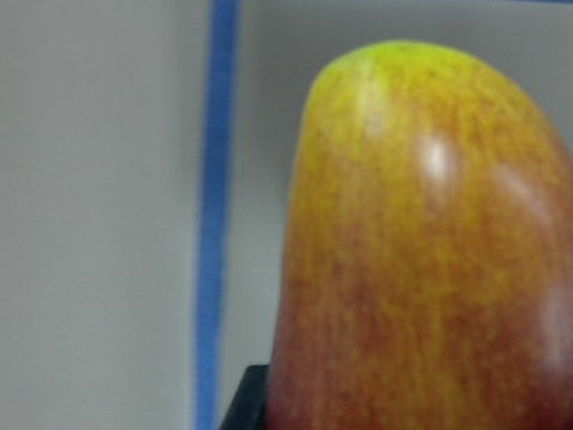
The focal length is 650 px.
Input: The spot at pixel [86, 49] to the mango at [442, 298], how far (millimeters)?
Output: 172 mm
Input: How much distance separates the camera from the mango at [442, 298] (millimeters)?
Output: 114 mm
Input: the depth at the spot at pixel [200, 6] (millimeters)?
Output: 228 mm
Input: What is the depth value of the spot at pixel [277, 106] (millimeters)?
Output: 234 mm
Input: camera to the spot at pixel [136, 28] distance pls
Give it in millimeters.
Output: 232 mm
